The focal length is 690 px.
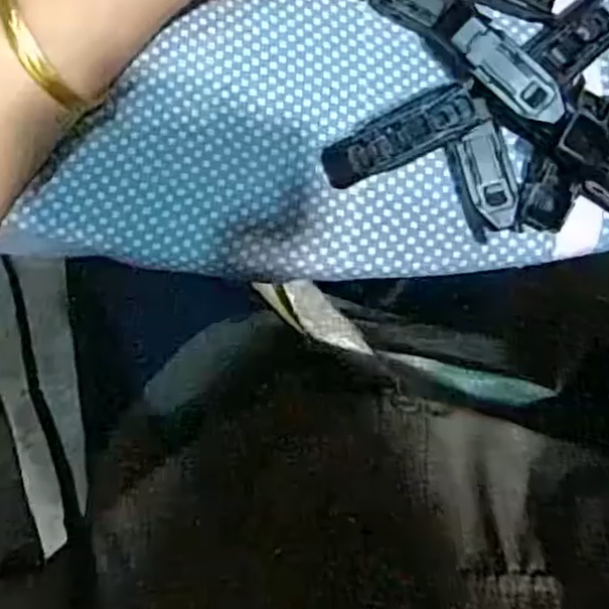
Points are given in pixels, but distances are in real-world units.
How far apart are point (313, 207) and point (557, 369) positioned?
0.284 m

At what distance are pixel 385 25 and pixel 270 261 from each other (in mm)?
114

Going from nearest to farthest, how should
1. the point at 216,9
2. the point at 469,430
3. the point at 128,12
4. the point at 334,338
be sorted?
the point at 128,12, the point at 216,9, the point at 469,430, the point at 334,338

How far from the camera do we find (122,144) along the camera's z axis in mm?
284

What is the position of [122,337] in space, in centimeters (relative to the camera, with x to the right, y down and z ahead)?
(-13.4, 2.0, 53.3)

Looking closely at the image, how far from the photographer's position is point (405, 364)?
0.509 metres

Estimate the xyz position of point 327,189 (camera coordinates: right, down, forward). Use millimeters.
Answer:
(10, -49, 288)

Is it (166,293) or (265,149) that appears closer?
(265,149)

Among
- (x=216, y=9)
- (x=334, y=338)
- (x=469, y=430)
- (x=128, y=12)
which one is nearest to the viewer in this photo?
(x=128, y=12)

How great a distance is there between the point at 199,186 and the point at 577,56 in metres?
0.171

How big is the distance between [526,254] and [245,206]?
122 mm

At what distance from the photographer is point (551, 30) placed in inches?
11.24

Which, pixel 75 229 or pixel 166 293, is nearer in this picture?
pixel 75 229

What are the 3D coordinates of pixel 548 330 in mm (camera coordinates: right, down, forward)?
(174, 15, 508)

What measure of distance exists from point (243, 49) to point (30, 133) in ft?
0.307

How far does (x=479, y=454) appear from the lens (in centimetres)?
33.1

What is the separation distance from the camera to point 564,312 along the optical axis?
491 millimetres

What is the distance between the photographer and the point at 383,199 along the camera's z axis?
0.951ft

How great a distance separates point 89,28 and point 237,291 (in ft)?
0.995

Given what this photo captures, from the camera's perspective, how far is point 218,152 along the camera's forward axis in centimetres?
28.5

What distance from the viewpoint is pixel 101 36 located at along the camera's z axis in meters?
0.222

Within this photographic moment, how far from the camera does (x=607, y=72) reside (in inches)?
11.45

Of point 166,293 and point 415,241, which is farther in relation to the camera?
point 166,293
